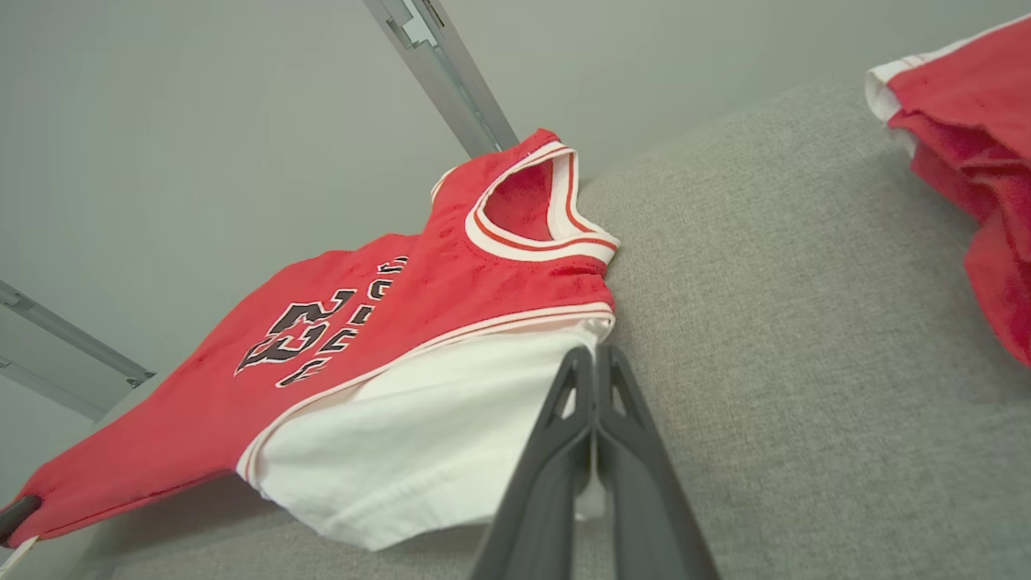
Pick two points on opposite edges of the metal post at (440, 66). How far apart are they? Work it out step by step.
True size ≈ 6.8 cm
Edges: (418, 81), (466, 50)
Size in the image = √((466 − 418)² + (81 − 50)²) = 57 px
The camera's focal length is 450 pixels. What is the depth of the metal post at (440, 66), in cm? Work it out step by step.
Distance = focal length × true size / size in the image = 450 × 6.8 / 57 = 53.7 cm
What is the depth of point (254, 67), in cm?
51.5
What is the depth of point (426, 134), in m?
0.586
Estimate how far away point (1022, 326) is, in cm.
11.8
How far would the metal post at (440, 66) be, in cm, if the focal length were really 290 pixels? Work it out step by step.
Distance = focal length × true size / size in the image = 290 × 6.8 / 57 = 34.6 cm
